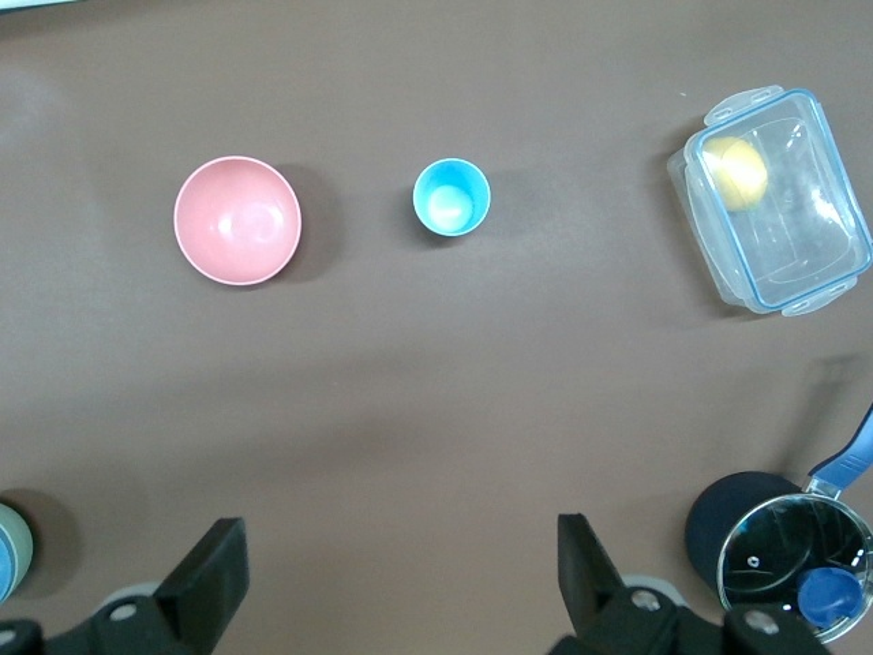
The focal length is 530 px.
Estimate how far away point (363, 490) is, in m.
0.63
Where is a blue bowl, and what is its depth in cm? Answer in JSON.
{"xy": [450, 191], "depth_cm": 60.0}
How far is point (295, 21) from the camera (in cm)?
58.5
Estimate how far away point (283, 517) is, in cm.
63.7
